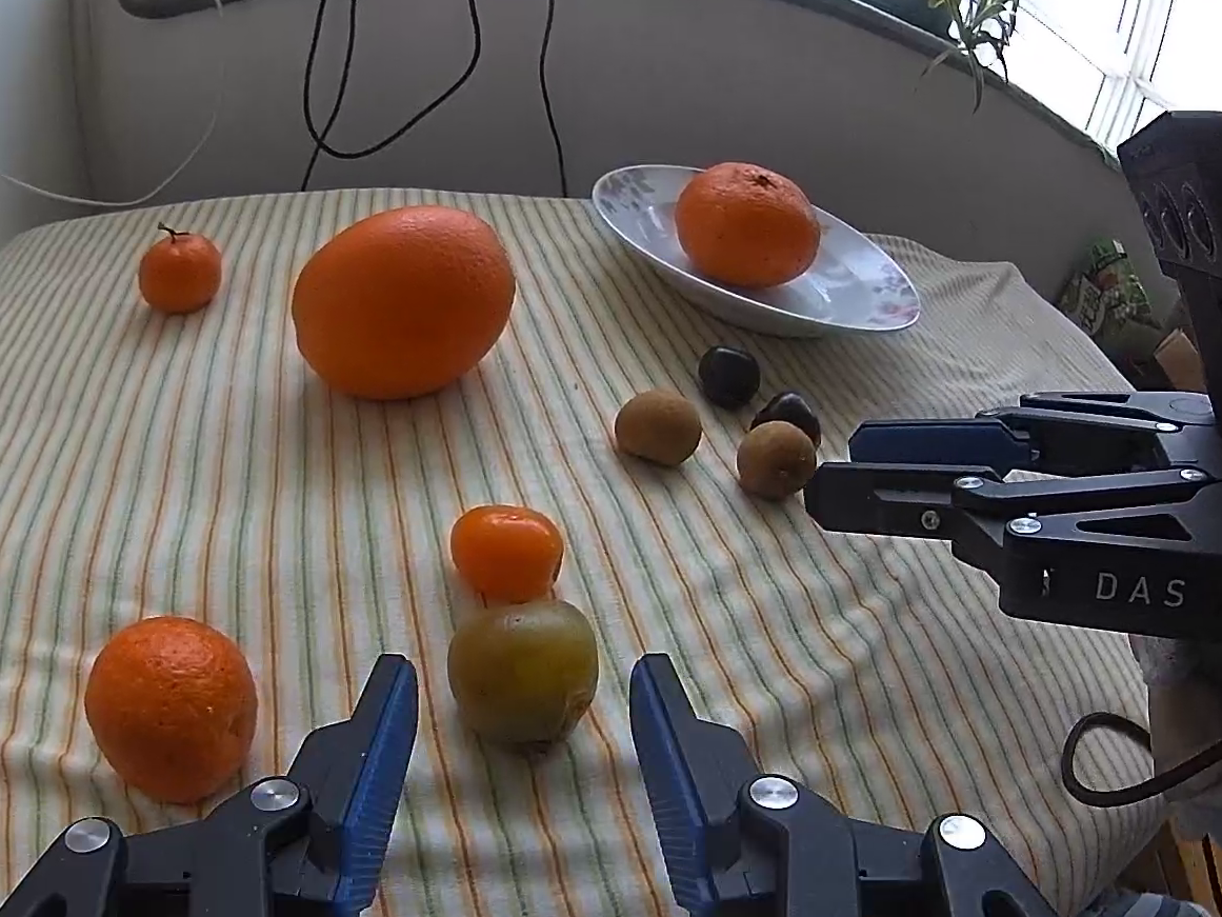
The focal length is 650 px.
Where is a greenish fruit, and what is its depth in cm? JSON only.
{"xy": [524, 685], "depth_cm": 12.7}
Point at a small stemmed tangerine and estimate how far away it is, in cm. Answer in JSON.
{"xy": [180, 272], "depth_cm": 23.0}
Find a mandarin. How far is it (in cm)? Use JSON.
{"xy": [172, 706], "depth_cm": 10.5}
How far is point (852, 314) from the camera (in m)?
0.289
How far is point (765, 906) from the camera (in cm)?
6.0
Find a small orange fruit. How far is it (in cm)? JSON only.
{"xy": [506, 551], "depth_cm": 15.7}
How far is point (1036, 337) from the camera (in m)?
0.368
